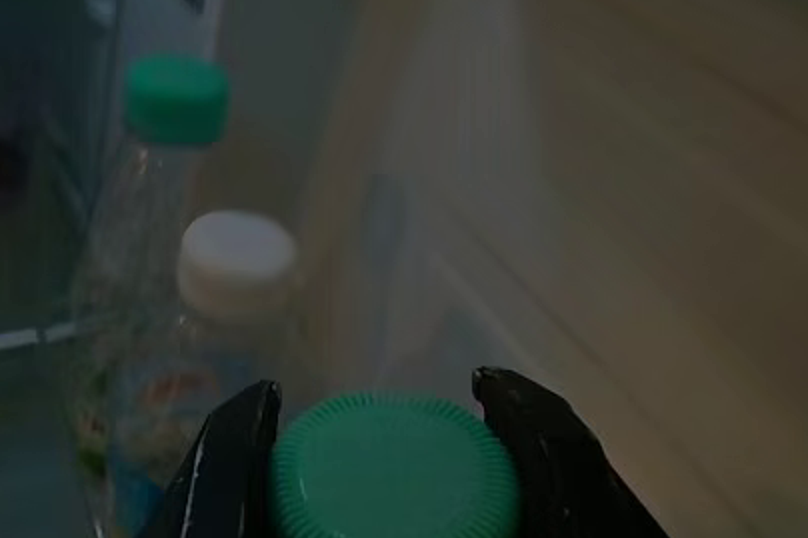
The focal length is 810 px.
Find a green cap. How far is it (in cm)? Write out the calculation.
Position in the image: (395, 489)
Edge pixels: (275, 530), (517, 530)
Apparent span = 517 − 275 = 242 px
Real span ≈ 2.5 cm
Depth = focal length × real span / apparent span = 810 × 2.5 / 242 = 8.4 cm
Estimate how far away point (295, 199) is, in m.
0.336
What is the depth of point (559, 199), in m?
0.222
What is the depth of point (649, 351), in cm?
20.0
